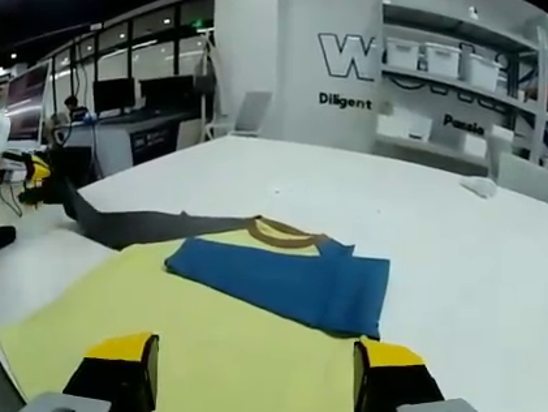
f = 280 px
Prompt: What is the depth value of the spot at (x=419, y=111)?
Response: 2.29 m

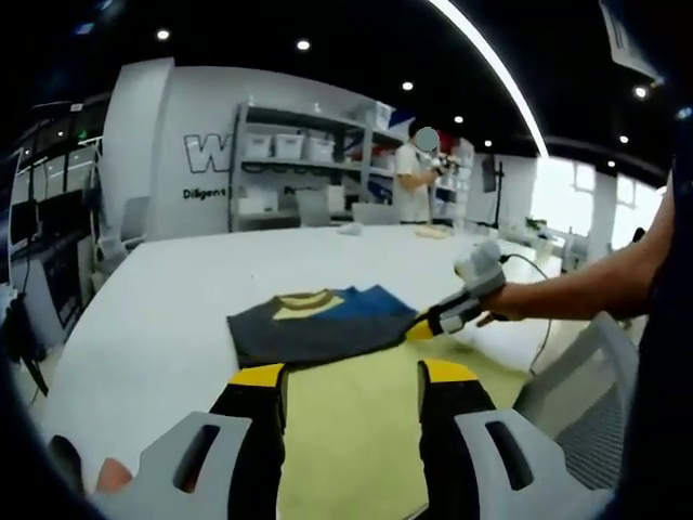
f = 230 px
Prompt: What is the depth value of the spot at (x=416, y=157)?
Response: 1.73 m

